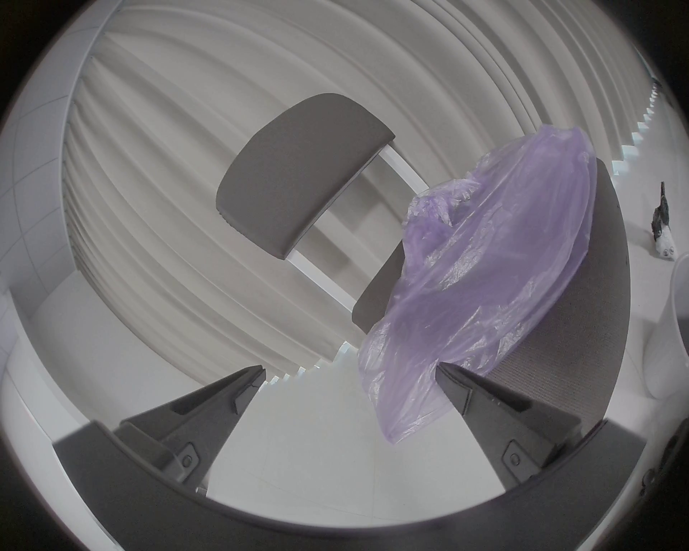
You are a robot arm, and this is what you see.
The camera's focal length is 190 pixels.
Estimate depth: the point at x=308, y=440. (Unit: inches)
29.1
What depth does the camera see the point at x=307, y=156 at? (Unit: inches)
12.8
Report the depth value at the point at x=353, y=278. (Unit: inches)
27.7
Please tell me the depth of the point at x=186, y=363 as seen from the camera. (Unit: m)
1.453
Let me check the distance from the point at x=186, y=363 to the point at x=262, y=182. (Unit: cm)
216.9
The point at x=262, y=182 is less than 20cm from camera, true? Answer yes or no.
no
